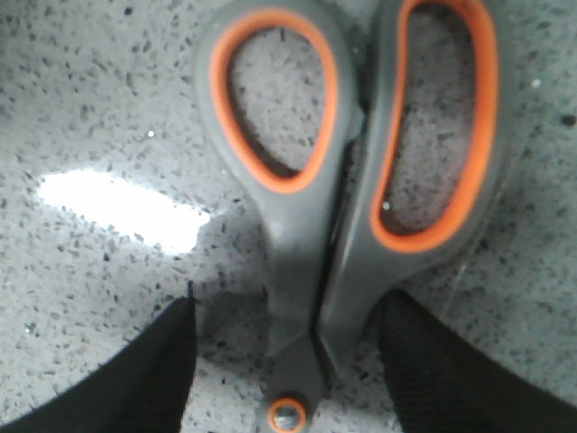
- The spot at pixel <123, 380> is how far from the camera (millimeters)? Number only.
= 76
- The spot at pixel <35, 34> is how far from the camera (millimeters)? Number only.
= 118
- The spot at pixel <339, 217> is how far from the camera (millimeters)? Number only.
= 114
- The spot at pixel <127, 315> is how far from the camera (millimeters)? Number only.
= 128
